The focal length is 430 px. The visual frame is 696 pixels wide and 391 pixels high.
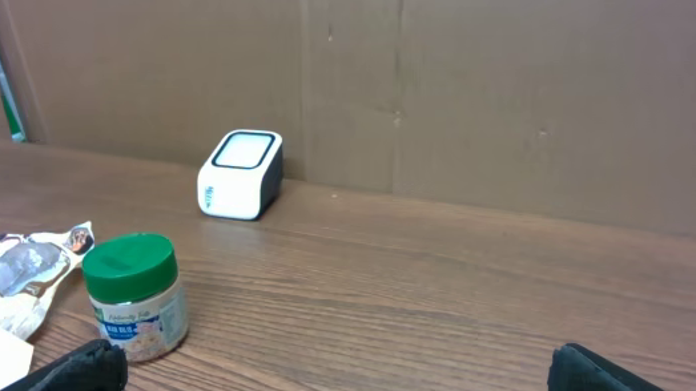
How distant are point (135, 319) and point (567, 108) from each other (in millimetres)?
521

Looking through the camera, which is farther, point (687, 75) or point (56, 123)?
point (56, 123)

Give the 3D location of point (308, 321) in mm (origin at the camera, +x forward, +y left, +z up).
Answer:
(387, 36, -114)

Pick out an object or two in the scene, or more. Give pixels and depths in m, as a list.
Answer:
- jar [133,297]: 0.309 m
- scanner [241,174]: 0.557 m
- brown cardboard wall [523,88]: 0.544 m

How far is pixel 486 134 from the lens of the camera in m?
0.581

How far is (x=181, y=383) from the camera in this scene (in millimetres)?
319

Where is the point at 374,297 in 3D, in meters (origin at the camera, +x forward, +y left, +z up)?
(0.419, -0.026, -0.099)

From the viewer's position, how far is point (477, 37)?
0.541 m

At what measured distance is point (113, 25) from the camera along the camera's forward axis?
748 mm

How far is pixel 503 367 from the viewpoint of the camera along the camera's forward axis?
33.6 centimetres

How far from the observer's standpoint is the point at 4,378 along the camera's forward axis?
1.053ft

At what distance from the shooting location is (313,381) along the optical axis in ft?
1.061

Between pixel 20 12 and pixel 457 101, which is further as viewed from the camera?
pixel 20 12

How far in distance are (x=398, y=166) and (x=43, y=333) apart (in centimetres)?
46.6

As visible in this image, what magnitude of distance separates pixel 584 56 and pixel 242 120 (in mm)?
497

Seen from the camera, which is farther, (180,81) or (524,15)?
(180,81)

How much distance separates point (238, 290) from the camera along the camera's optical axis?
427 mm

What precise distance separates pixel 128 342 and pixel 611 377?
0.336 meters
